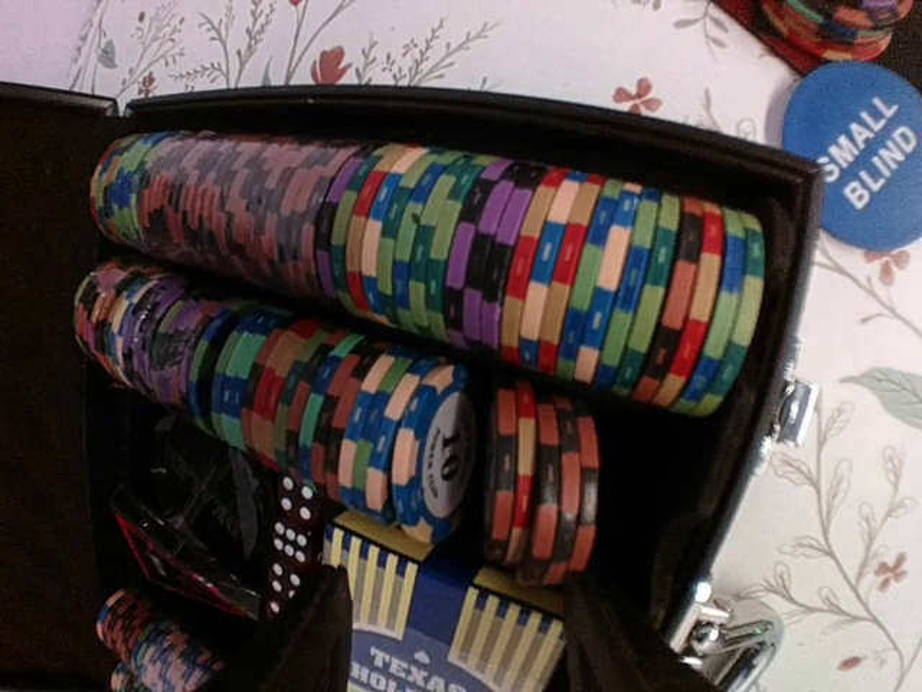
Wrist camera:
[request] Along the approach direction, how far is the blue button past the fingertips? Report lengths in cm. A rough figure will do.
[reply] 4 cm.
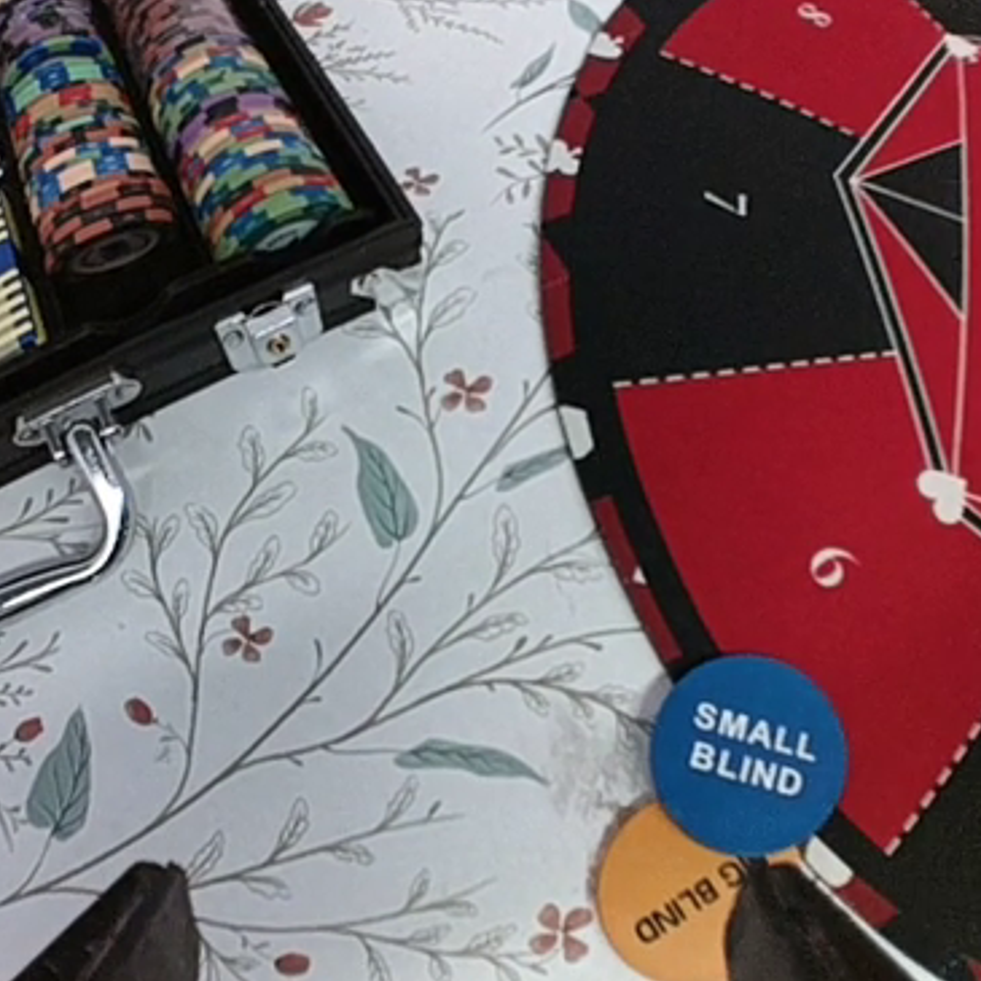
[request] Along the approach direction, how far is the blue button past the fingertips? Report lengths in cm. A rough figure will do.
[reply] 9 cm.
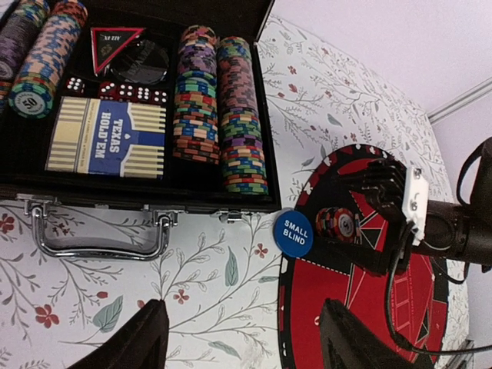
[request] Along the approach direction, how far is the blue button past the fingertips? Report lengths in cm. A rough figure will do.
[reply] 15 cm.
